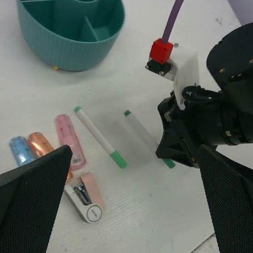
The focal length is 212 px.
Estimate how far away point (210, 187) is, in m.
0.124
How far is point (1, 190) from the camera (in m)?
0.078
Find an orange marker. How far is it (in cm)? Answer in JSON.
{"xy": [43, 147], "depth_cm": 29.2}
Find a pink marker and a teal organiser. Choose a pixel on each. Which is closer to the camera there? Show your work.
Pink marker: at (68, 139), depth ≈ 31.0 cm
Teal organiser: at (75, 46), depth ≈ 27.9 cm
Depths: 27.9 < 31.0
Closer to the camera: teal organiser
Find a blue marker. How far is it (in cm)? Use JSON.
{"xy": [20, 151], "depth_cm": 27.8}
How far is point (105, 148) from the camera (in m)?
0.341
